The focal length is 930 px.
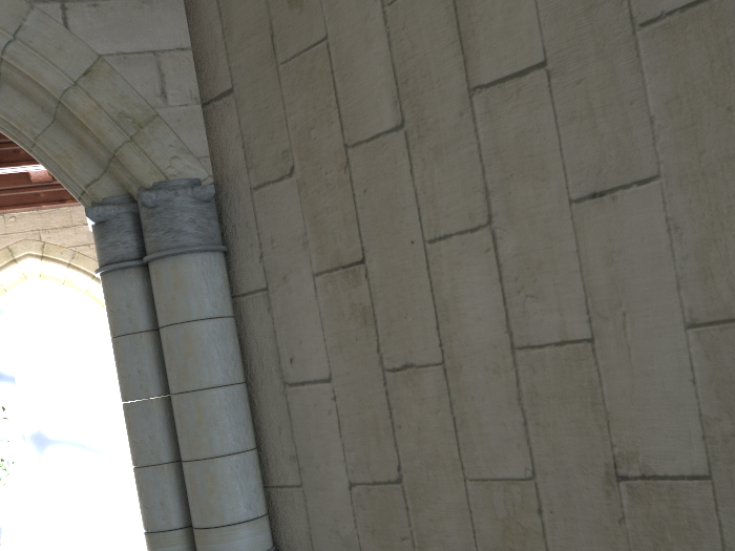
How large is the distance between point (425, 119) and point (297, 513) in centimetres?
141

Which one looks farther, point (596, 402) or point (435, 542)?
point (435, 542)

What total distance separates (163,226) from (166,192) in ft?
0.37

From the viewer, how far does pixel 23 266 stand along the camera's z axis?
869 cm

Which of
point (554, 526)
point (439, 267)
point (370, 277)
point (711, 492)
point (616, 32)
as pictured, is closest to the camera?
point (711, 492)

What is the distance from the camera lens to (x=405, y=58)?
8.71 ft

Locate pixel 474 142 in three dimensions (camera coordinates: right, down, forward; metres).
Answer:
(0.28, -0.35, 2.49)

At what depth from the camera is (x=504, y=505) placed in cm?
247

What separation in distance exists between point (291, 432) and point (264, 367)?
252mm

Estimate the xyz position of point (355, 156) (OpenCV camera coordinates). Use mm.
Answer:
(-34, -350, 2826)

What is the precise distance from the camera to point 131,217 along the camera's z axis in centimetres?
330

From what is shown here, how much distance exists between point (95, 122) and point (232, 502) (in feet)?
4.40

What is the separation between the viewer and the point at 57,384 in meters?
10.3

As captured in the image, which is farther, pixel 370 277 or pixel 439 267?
pixel 370 277

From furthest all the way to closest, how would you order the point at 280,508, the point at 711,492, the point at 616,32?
the point at 280,508
the point at 616,32
the point at 711,492

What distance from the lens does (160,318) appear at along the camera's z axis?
3203 mm

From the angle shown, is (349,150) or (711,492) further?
(349,150)

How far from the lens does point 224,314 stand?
3.20m

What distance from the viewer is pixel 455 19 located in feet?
8.25

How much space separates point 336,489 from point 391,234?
87 cm

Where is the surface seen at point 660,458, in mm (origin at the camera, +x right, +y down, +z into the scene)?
(686, 425, 2115)

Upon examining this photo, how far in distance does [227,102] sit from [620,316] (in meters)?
1.68

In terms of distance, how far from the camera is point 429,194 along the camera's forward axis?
261cm
